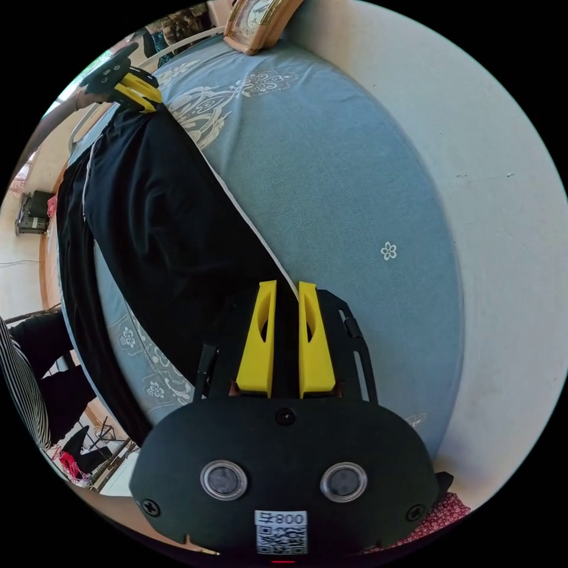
The spot at pixel (306, 432) appears at a camera distance of 1.6 inches.
Measured in 3D, the distance from the spot at pixel (236, 424) to the spot at pixel (299, 415) is 0.8 inches.
The camera sees the spot at pixel (236, 424) at a depth of 1.6 inches.
The spot at pixel (299, 415) is at a depth of 1.7 inches.
The z-distance from the camera to the spot at pixel (328, 422) is 1.6 inches.
The depth of the spot at pixel (345, 419) is 1.7 inches.
From the spot at pixel (306, 432) to the spot at pixel (345, 419) it is 0.5 inches.
